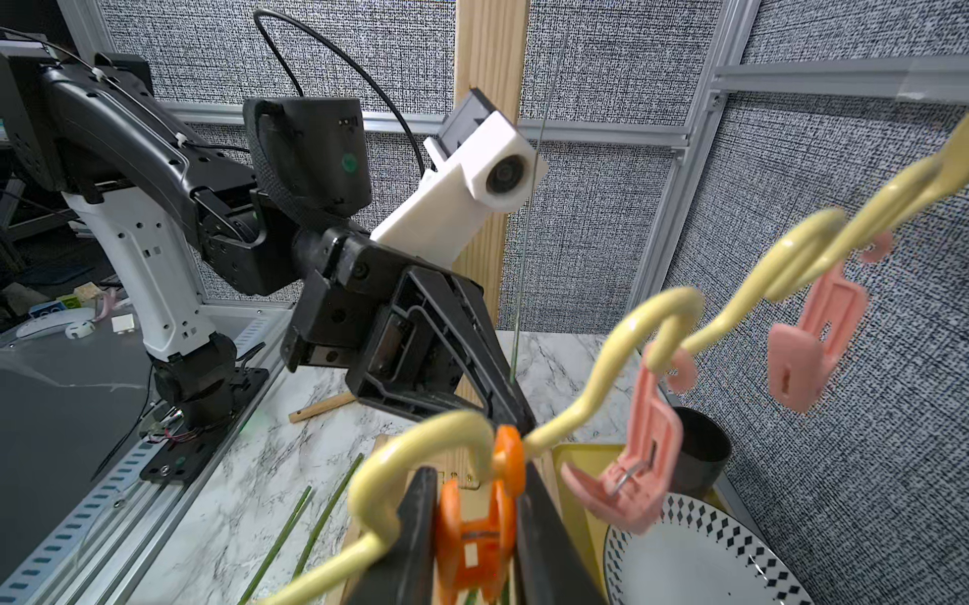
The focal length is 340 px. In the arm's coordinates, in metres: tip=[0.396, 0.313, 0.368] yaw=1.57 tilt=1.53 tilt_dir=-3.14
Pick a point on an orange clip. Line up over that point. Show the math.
Orange clip: at (472, 539)
Spot straight below the gripper: below the image
Gap right in the image ≈ -0.001 m
Gap up in the image ≈ -0.018 m (as if seen from straight overhead; perspective puts the point's pixel above the landing spot)
Image right, in the arm's axes = (cos(yaw), sin(yaw)) = (cos(1.57), sin(1.57)) = (0.001, 1.000)
Image up, in the arm's axes = (-sin(yaw), cos(yaw)) = (-1.000, 0.001)
Move = gap right × image right + gap up × image up = -0.001 × (0.001, 1.000) + (-0.018) × (-1.000, 0.001) = (0.018, -0.001) m
New position = tip + move = (0.396, 0.313) + (0.018, -0.001) = (0.414, 0.312) m
Distance to move = √(0.018² + (-0.001)²) = 0.018 m
Already lined up (within 0.02 m)? 0.018 < 0.02, so yes
